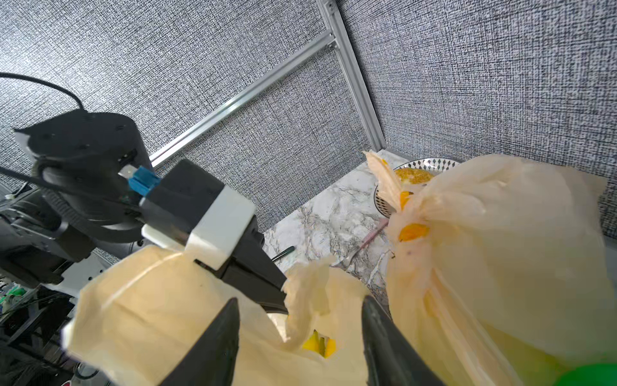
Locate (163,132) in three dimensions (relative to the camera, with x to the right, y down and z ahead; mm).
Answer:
(-417, -155, 655)

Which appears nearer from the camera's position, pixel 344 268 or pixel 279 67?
pixel 344 268

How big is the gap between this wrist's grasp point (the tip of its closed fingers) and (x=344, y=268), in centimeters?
43.6

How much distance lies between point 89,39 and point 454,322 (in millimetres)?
878

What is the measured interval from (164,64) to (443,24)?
0.67 metres

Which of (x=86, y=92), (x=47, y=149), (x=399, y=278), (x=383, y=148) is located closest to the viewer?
(x=47, y=149)

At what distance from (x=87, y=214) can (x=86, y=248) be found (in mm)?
72

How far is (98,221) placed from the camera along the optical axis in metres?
0.16

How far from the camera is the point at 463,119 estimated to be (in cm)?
46.3

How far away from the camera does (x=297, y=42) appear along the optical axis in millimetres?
662

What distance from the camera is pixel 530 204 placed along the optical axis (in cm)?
20.0

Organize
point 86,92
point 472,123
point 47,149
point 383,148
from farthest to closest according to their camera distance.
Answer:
point 383,148 > point 86,92 > point 472,123 > point 47,149

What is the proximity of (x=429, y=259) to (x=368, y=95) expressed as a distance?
676 millimetres

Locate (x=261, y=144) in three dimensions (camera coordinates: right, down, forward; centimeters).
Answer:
(-13.8, -13.9, 74.8)

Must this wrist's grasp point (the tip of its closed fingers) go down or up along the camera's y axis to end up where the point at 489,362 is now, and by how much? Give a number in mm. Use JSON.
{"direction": "down", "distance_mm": 70}

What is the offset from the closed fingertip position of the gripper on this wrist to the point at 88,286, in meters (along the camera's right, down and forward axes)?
(-0.102, -0.007, 0.008)

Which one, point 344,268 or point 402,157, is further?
point 402,157

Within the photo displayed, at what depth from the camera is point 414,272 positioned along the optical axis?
0.674ft

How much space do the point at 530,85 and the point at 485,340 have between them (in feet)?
1.18

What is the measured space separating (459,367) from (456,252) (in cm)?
8.3

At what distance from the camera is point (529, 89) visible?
327mm

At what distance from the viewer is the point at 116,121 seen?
0.17 m

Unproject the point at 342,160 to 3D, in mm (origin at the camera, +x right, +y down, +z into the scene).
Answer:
(163, -98, 847)

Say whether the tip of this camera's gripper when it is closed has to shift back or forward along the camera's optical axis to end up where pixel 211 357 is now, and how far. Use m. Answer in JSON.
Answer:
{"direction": "back", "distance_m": 0.028}

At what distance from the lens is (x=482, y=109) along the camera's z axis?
0.41m

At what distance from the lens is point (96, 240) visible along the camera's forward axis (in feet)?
0.58
